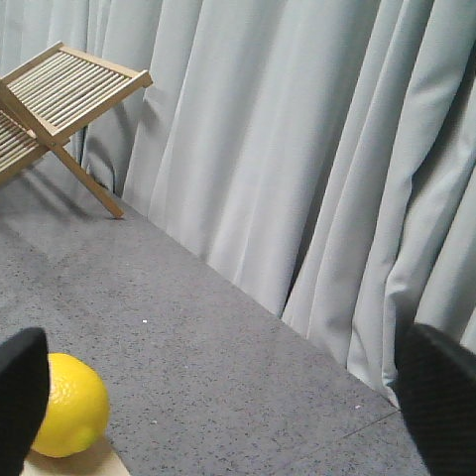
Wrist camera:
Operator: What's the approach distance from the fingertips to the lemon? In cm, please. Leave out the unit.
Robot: 16.8
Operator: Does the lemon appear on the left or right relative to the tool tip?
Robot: left
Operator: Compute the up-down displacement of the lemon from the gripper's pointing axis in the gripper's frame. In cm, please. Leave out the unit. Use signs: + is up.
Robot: -16.7
